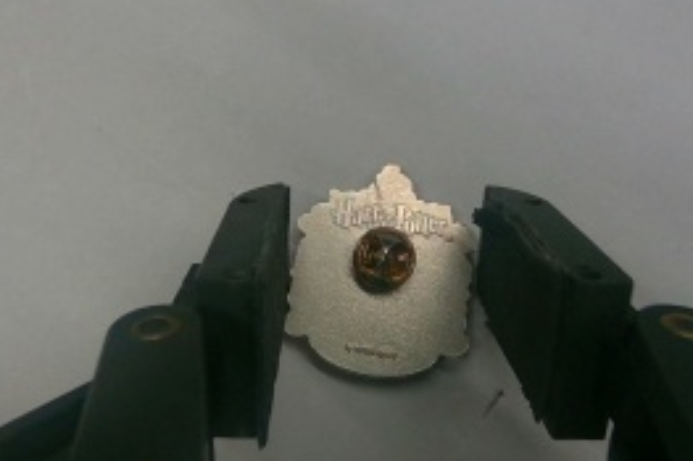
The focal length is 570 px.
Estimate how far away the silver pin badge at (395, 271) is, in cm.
9.3
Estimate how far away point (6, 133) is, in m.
0.12
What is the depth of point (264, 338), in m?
0.07
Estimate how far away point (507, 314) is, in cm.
8.3
